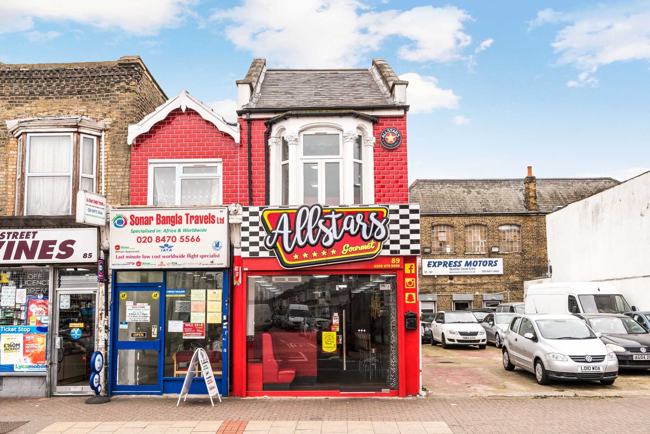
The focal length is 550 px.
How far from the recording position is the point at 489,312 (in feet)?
86.4

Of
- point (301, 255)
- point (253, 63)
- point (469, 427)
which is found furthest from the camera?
point (253, 63)

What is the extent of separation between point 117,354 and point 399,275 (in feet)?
20.2

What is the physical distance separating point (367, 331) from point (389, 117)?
15.1ft

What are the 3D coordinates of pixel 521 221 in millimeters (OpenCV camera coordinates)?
(11307, 244, 31797)

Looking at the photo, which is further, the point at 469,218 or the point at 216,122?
the point at 469,218

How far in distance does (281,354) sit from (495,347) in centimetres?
1384

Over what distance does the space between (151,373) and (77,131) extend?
5.52 metres

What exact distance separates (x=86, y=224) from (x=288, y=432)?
6.08 m

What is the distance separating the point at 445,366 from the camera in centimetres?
1645

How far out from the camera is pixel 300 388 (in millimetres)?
11438

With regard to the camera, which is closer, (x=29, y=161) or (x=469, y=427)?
(x=469, y=427)

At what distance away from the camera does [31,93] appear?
1265cm

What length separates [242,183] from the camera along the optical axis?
12.0m

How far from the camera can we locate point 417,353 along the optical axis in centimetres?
1125

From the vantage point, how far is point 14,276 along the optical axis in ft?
39.2

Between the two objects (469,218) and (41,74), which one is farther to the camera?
(469,218)

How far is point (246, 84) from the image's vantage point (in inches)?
486

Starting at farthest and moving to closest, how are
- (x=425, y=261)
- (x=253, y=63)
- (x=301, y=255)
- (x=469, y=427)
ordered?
(x=425, y=261) > (x=253, y=63) > (x=301, y=255) > (x=469, y=427)

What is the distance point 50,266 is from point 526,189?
1080 inches

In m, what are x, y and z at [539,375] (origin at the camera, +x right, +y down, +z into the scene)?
(5.04, 3.71, 12.94)

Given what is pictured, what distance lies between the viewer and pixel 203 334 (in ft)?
38.1

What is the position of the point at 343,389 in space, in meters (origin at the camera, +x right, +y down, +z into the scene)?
(0.39, 3.56, 11.38)
